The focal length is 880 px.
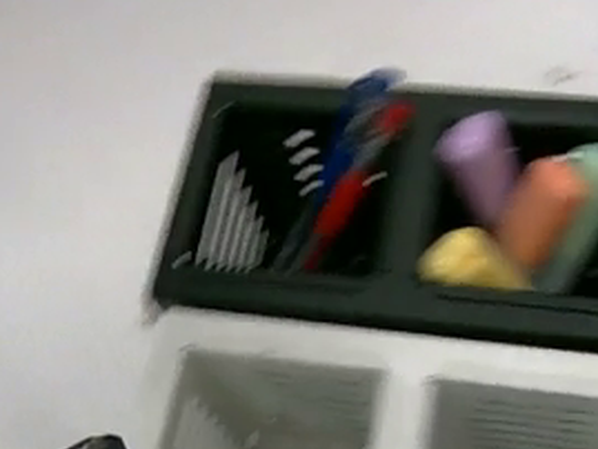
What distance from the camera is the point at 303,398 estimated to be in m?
0.346

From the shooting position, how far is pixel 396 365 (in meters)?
0.300

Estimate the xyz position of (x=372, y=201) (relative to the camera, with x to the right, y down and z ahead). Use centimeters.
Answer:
(3.2, -0.9, 37.6)

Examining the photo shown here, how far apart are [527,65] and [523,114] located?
189 millimetres

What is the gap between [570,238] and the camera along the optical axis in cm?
34.2

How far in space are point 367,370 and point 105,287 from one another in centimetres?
23.1

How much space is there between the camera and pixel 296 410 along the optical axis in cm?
36.0

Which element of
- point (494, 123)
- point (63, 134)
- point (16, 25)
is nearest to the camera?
point (494, 123)

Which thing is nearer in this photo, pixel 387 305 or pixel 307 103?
pixel 387 305

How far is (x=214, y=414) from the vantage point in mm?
349

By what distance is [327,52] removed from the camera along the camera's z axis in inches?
21.74

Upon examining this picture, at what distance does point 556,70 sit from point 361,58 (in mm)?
117

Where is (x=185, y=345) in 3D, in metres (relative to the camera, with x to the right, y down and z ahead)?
(-0.040, 0.044, 0.318)

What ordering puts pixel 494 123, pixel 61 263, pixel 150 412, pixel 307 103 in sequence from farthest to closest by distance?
1. pixel 61 263
2. pixel 307 103
3. pixel 494 123
4. pixel 150 412

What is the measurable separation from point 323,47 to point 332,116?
0.200m

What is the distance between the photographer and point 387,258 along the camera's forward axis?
12.69 inches

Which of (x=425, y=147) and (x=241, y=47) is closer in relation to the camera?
(x=425, y=147)

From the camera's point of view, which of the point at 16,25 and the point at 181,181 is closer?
the point at 181,181

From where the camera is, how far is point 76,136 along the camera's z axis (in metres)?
0.551

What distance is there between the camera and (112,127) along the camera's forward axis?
1.804 feet

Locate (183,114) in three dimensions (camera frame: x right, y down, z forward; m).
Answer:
(-0.068, -0.064, 0.546)

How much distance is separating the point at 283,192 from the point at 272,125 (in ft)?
0.150

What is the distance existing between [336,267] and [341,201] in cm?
4.3
